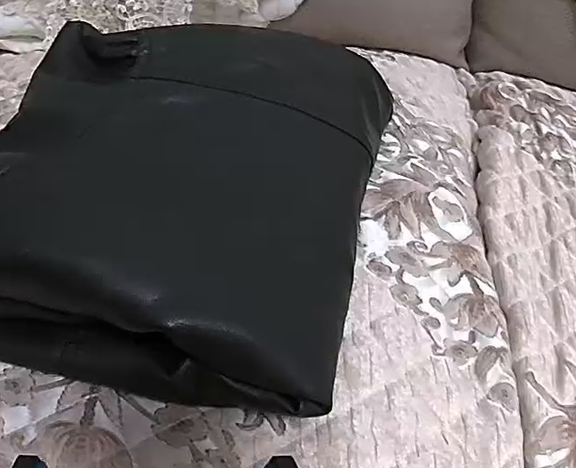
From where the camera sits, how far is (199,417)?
19.6 centimetres

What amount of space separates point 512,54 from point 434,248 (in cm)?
30.7

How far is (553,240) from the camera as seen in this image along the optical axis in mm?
311

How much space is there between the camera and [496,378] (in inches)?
9.07

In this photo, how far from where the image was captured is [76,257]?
181 mm

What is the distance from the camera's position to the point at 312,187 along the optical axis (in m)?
0.24

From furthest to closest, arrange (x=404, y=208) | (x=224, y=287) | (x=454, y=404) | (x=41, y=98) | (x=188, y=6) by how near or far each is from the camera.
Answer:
(x=188, y=6)
(x=404, y=208)
(x=41, y=98)
(x=454, y=404)
(x=224, y=287)

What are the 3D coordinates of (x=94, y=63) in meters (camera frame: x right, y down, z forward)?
(-0.106, -0.102, 0.294)

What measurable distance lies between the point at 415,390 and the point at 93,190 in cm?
15.4

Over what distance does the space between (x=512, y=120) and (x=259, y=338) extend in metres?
0.34

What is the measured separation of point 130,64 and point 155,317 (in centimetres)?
16.9

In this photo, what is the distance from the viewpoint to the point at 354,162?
264 mm

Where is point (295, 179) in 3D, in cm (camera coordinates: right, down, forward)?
(0.4, -2.3, 23.7)

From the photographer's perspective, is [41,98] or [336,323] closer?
[336,323]

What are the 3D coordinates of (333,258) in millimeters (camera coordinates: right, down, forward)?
(18, 10, 219)

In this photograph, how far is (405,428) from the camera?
0.20 m

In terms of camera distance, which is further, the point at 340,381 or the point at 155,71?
the point at 155,71

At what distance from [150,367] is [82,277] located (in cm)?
4.3

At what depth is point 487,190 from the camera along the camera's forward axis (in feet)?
1.14

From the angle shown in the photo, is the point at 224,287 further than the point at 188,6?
No

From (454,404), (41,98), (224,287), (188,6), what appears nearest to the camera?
(224,287)

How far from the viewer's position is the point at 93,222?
7.57 inches

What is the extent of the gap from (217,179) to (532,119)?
1.039 ft
